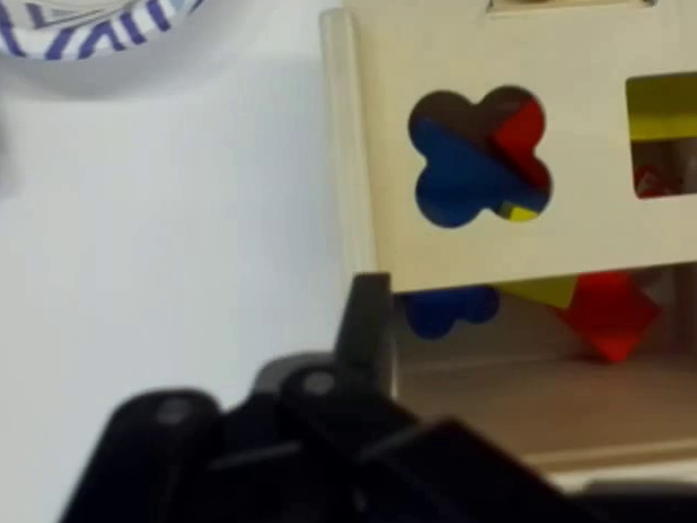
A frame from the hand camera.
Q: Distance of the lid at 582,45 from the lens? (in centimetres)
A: Roughly 21.3 centimetres.
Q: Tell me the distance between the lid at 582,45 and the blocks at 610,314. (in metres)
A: Looks like 0.123 metres.
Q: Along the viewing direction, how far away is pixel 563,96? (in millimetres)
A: The depth is 215 millimetres.
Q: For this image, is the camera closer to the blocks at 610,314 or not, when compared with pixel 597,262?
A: no
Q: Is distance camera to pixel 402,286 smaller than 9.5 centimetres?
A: no
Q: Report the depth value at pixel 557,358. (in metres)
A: About 0.323 metres from the camera.
